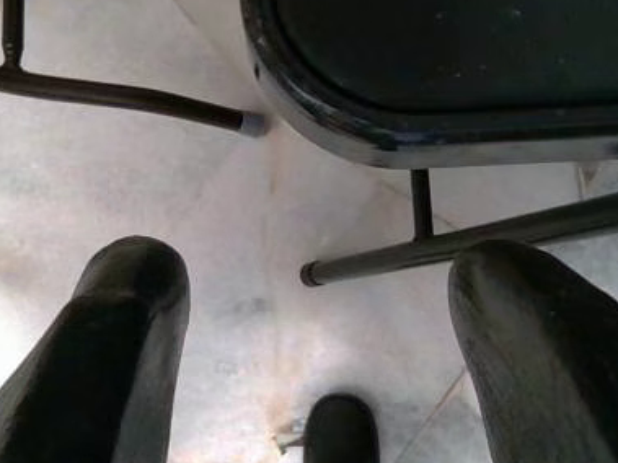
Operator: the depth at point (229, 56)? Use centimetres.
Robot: 69.5 cm
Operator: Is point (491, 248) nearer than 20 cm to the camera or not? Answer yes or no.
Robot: Yes
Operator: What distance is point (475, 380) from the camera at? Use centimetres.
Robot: 10.0 cm
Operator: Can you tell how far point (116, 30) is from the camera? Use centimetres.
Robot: 70.8 cm
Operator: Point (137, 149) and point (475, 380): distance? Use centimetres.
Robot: 63.7 cm
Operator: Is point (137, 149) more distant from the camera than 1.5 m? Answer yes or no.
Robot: No
